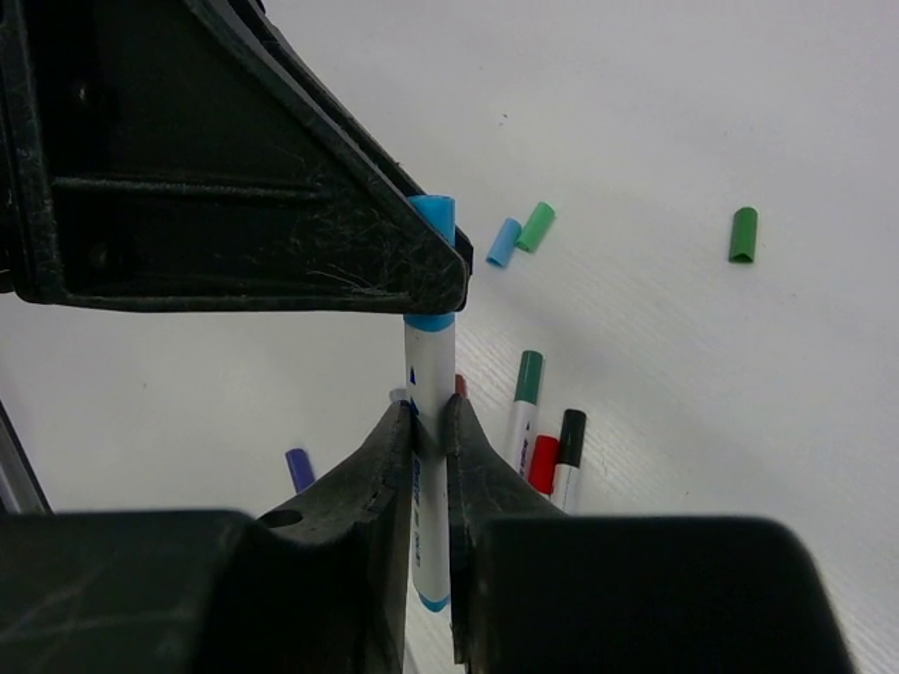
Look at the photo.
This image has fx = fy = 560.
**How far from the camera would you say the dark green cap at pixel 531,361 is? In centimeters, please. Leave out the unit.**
31.5

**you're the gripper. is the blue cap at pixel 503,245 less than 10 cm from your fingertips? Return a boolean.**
False

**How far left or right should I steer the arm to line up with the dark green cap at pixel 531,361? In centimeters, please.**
5.1 to the right

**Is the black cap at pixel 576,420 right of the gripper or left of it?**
right

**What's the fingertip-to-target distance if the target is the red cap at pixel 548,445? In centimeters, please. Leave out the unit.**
16.2

